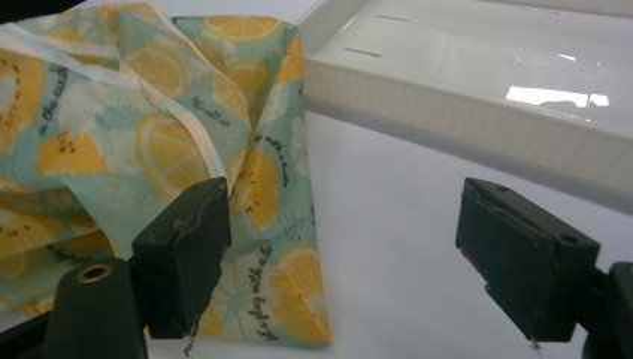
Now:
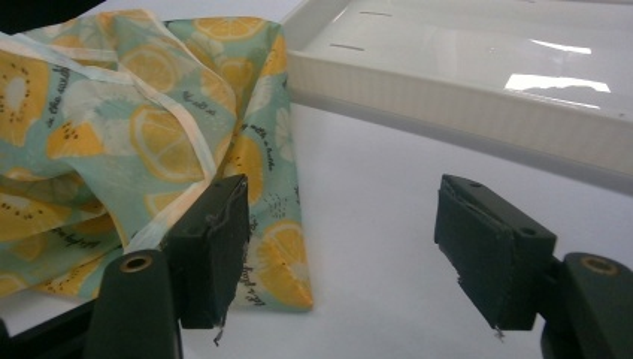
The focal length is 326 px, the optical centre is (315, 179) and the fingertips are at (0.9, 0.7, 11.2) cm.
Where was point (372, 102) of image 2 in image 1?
[389, 113]
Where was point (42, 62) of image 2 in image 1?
[37, 60]
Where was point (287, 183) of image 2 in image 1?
[302, 201]
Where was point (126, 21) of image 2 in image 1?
[130, 16]
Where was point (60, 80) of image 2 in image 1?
[57, 81]
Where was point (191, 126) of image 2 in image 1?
[203, 138]
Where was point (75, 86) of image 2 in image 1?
[74, 89]
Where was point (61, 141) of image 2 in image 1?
[56, 154]
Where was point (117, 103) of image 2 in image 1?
[122, 111]
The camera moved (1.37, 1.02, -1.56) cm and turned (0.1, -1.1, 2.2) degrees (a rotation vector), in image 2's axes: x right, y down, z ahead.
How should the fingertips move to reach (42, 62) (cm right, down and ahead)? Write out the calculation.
Same point in image 1: (37, 60)
Lens distortion: small, but there's too little parallax to triangulate reliably
Estimated depth ~ 14.6 cm
Right of the camera ~ -12.4 cm
Down from the camera ~ -5.3 cm
From the fingertips = (right, down, depth) - fingertips = (-12.4, -5.3, 14.6) - (0.9, 0.7, 11.2) = (-13.3, -6.0, 3.4) cm
Between the fingers? no
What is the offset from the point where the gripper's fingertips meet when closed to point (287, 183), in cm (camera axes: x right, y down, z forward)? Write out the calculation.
Same point in image 1: (302, 201)
Lens distortion: small
Corrected for the turn = (302, 201) rotated by (-0.1, 1.1, -2.2) degrees = (309, 202)
Shift in x = 309 - 287 = 22 px
Pixels from centre = 309 - 315 = -6 px
Depth = (focal length * move right - pixels from centre * move ahead) / shift = (326 * 1.37 - (-6) * (-1.56)) / 22 = (446.62 - 9.36) / 22 = 437.26 / 22 = 19.9 cm
Right of the camera = (x - centre x) * depth / focal length = (287 - 315) * 19.9 / 326 = -1.7 cm
Down from the camera = (y - centre y) * depth / focal length = (183 - 179) * 19.9 / 326 = 0.2 cm
From the fingertips = (right, down, depth) - fingertips = (-1.7, 0.2, 19.9) - (0.9, 0.7, 11.2) = (-2.6, -0.5, 8.7) cm
Between the fingers? no
